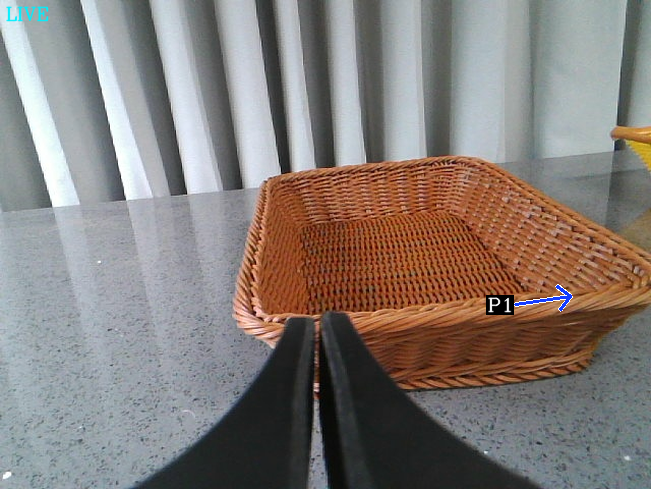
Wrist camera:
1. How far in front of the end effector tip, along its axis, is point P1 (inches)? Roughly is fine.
5 inches.
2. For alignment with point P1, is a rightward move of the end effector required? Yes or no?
Yes.
